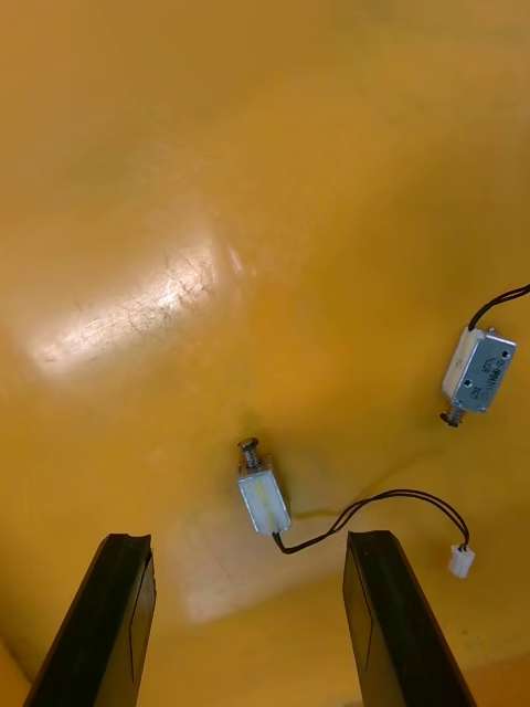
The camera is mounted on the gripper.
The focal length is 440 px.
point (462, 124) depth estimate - 111 mm.
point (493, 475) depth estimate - 130 mm.
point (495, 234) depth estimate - 116 mm.
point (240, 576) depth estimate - 145 mm.
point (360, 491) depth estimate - 135 mm.
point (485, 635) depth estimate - 142 mm.
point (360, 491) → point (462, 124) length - 107 mm.
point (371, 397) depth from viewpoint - 128 mm.
